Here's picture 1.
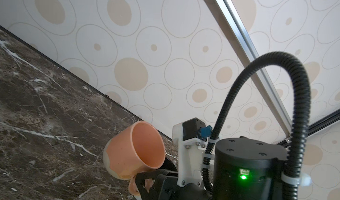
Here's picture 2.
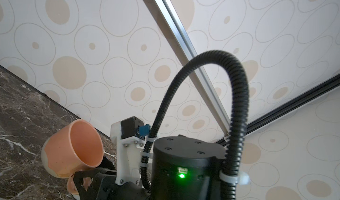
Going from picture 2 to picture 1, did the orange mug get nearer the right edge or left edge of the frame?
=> right edge
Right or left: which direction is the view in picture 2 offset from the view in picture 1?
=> right
